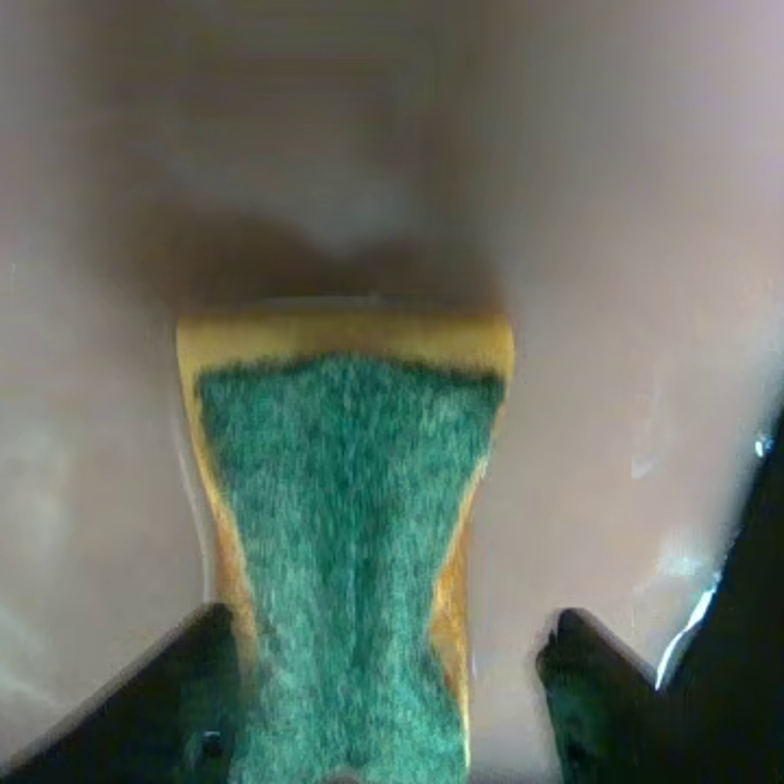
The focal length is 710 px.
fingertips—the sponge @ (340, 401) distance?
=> 3.5 centimetres
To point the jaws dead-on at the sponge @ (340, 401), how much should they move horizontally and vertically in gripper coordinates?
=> left by 0.5 centimetres, up by 3.4 centimetres
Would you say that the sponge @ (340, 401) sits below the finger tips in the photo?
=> no
